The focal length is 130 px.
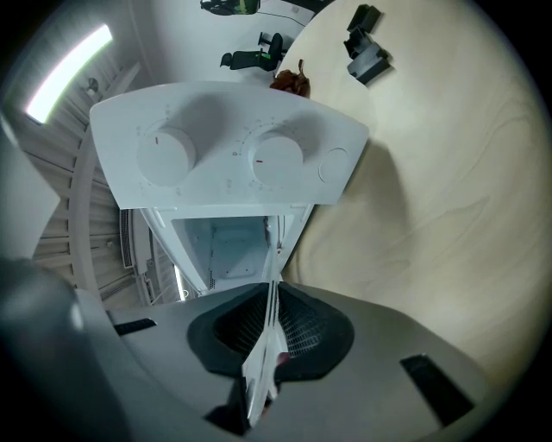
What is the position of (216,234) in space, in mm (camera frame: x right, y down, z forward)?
(-229, 57, 491)

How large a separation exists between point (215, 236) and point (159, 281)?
3.21 meters

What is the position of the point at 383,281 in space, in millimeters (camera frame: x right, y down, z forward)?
(119, 68, 110)

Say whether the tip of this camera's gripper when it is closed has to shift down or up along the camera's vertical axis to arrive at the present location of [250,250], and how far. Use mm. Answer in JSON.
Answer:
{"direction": "down", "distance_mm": 65}

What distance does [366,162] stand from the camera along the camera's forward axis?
12.6 centimetres

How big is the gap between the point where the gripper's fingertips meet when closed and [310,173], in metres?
0.10

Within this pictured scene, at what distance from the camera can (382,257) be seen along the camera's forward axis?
0.11 metres

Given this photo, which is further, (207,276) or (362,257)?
(207,276)

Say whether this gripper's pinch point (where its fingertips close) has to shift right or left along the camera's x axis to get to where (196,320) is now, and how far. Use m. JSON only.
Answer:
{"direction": "left", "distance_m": 0.031}

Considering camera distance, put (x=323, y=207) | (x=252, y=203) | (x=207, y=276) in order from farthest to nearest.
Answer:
(x=207, y=276)
(x=323, y=207)
(x=252, y=203)

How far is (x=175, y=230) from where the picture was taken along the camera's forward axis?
0.531 feet

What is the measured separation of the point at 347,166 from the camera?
12.2 cm

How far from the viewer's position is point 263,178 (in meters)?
0.09

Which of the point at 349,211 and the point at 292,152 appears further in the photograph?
the point at 349,211

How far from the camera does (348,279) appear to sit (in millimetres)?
159

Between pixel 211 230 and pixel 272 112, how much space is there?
0.49m

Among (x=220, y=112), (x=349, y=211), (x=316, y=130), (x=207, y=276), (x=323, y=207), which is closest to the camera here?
(x=220, y=112)

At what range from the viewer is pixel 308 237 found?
0.834 ft

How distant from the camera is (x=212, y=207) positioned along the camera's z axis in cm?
15.4

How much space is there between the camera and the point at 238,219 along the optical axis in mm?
521

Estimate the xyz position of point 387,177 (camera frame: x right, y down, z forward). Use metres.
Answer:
(0.116, -0.044, 0.105)

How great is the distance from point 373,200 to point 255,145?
134mm

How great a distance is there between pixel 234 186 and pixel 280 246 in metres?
0.19

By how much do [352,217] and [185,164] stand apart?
0.18 metres

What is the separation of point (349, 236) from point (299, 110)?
154mm

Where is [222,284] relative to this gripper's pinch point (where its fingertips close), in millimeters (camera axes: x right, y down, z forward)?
(-149, 142, 248)
